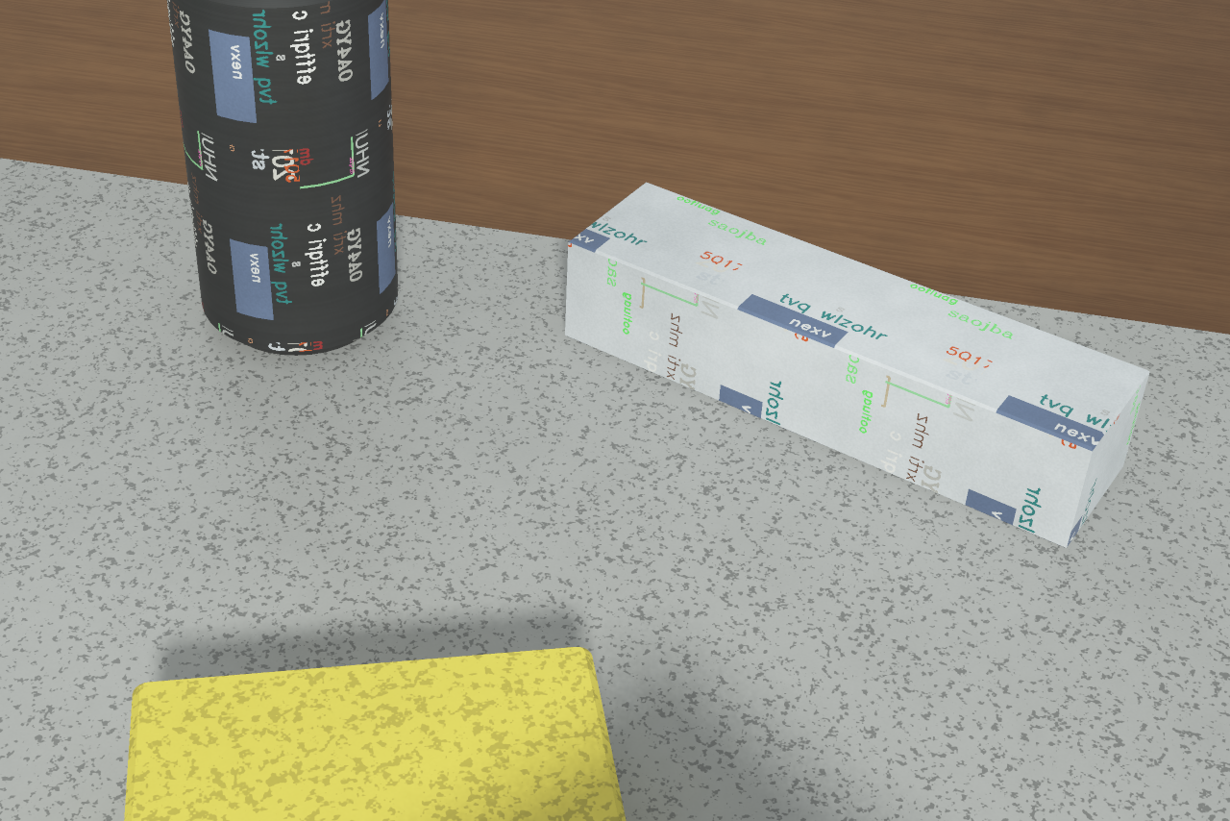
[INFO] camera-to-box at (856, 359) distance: 553mm
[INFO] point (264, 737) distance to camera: 428mm
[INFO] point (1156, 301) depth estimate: 1964mm
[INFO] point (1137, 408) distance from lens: 558mm
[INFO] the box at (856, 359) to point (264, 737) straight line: 220mm
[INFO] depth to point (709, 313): 577mm
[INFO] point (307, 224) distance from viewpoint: 567mm
